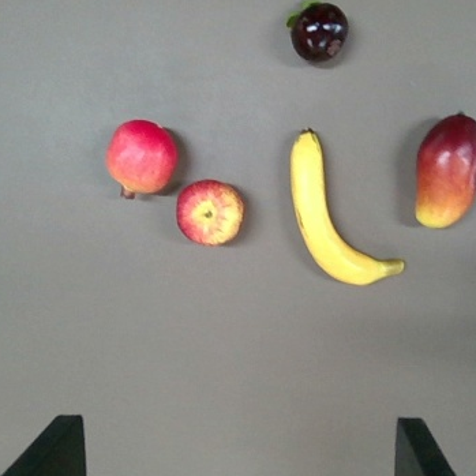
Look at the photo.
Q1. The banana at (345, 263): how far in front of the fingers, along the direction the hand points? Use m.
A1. Estimated 0.422 m.

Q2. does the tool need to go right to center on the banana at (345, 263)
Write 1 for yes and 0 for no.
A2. 1

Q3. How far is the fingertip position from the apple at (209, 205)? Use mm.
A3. About 412 mm.

